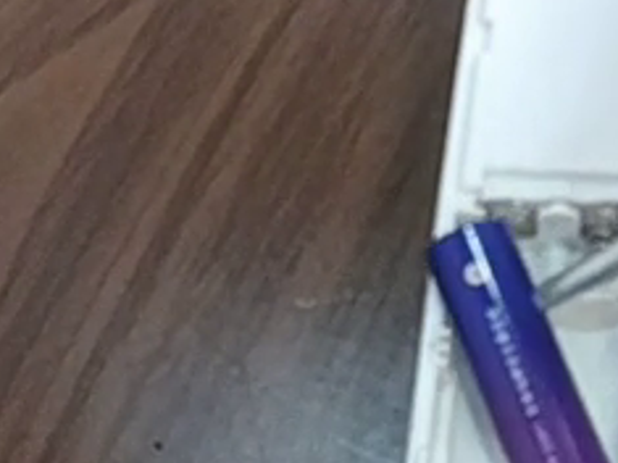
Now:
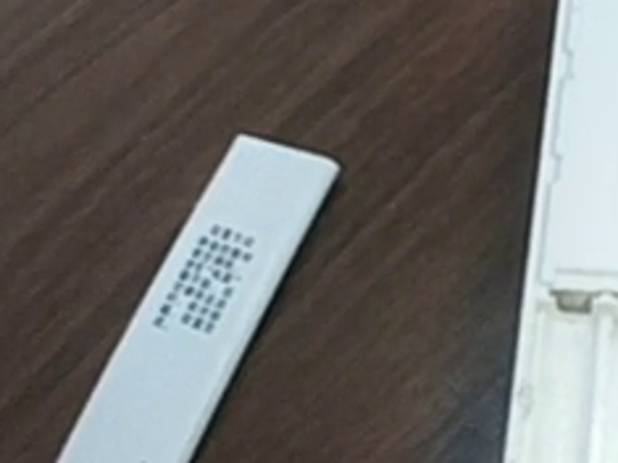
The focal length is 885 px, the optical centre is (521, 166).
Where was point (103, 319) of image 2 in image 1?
out of view
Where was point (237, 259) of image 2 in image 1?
out of view
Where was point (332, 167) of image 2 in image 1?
out of view
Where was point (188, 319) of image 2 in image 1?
out of view
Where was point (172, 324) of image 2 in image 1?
out of view
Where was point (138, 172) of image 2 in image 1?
out of view
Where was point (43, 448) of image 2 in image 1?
out of view
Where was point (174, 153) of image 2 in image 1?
out of view
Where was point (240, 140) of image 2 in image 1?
out of view
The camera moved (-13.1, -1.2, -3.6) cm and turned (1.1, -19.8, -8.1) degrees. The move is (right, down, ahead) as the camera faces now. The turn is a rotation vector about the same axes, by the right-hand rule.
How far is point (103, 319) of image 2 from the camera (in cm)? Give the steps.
Match in image 1: out of view, so can't triangulate
Depth ≈ 18.6 cm
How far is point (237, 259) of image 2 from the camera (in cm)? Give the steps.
Match in image 1: out of view, so can't triangulate
Depth ≈ 18.6 cm
